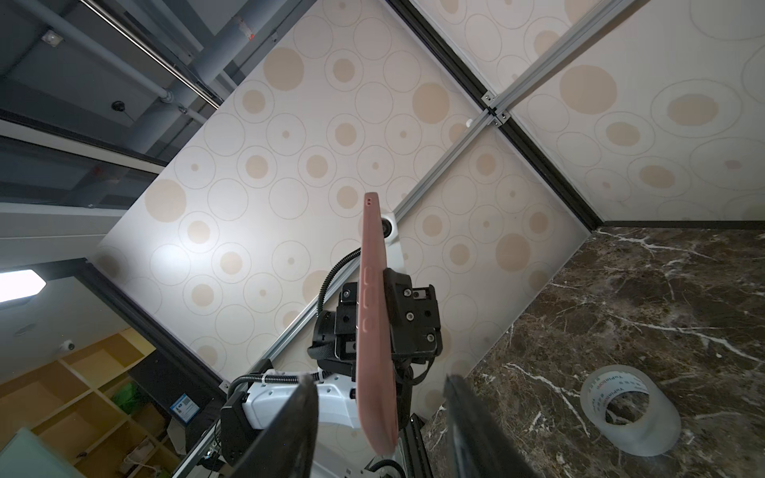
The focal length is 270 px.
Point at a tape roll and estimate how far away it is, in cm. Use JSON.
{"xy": [646, 437], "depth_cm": 34.2}
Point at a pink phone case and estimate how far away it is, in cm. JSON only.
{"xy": [375, 382], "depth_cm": 11.2}
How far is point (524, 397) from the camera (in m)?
0.546
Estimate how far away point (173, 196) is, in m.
0.696
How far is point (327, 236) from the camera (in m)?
0.734
